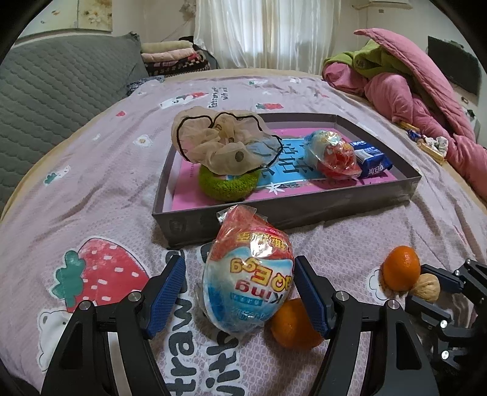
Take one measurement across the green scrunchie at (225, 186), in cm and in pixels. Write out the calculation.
Physical span ≈ 5.5 cm
Opposite edges: (198, 182), (256, 187)
Apparent span = √((256 - 198)² + (187 - 182)²) = 58 px
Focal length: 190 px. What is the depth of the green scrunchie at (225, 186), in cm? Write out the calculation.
Distance from the camera = focal length × physical span / apparent span = 190 × 5.5 / 58 = 18.0 cm
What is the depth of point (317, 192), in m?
0.135
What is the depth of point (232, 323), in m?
0.085
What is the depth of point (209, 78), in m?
0.757
